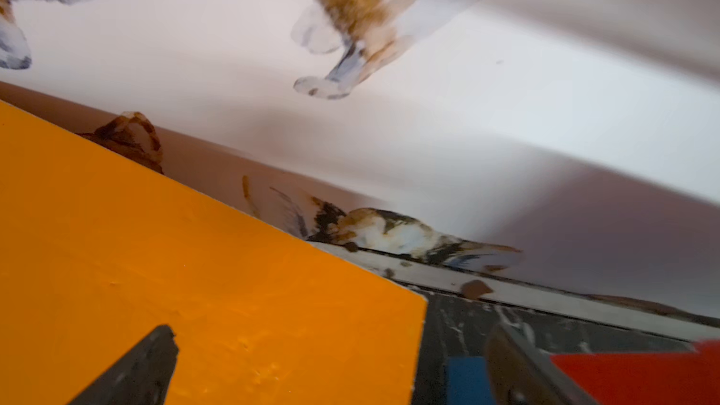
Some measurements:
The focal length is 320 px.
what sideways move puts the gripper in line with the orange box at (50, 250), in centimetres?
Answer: 14.0 cm to the left or so.
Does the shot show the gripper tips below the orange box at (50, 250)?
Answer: Yes.
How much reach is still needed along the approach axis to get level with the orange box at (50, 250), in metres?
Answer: 0.060 m along the approach axis.
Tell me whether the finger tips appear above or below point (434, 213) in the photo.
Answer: The finger tips appear below point (434, 213) in the photo.
